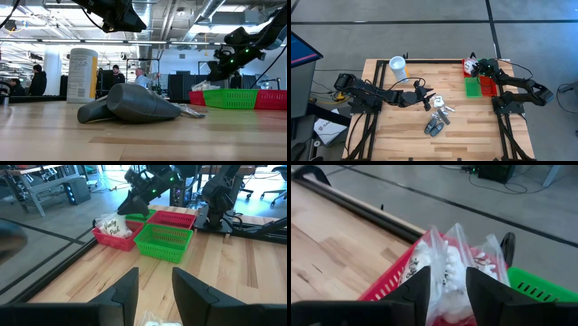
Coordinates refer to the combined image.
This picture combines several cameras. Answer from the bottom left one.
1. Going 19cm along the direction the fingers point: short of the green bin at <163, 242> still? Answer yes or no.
yes
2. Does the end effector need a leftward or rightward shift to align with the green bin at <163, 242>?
right
